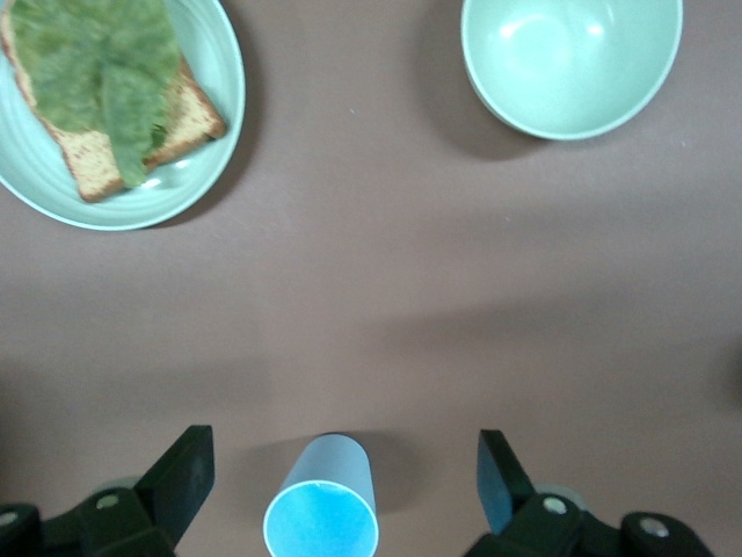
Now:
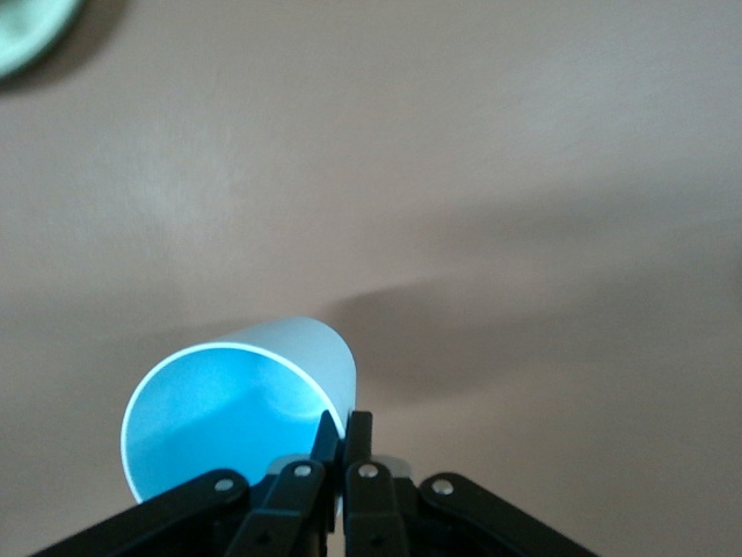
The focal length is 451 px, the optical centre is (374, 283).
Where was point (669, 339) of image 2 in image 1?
[647, 428]
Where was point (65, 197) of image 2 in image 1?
[188, 302]
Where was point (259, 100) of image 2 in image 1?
[342, 238]
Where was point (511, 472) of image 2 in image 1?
hidden
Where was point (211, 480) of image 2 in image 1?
on the gripper
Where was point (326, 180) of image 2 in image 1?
[389, 299]
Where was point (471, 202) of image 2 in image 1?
[498, 320]
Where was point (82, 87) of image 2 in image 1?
[209, 223]
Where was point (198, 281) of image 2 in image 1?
[285, 369]
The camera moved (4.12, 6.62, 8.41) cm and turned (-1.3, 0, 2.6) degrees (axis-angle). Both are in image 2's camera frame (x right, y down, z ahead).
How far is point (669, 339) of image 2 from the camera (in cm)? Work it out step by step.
Same point in image 1: (647, 428)
Lens distortion: small
Corrected for the turn = (647, 428) rotated by (1.3, 0, -2.6) degrees = (651, 404)
Disparity in y = 404 - 339 = 65 px
Pixels from centre = 404 - 283 = 121 px
Depth = (focal length * move down - pixels from centre * move ahead) / disparity = (451 * 6.62 - 121 * 8.41) / 65 = (2985.62 - 1017.61) / 65 = 1968.01 / 65 = 30.3 cm
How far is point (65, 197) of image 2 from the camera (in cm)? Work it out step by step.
Same point in image 1: (188, 302)
Lens distortion: small
Corrected for the turn = (188, 302) rotated by (1.3, 0, -2.6) degrees = (189, 300)
Disparity in x = 189 - 65 = 124 px
Pixels from centre = 189 - 374 = -185 px
Depth = (focal length * move right - pixels from centre * move ahead) / disparity = (451 * 4.12 - (-185) * 8.41) / 124 = (1858.12 - (-1555.85)) / 124 = 3413.97 / 124 = 27.5 cm
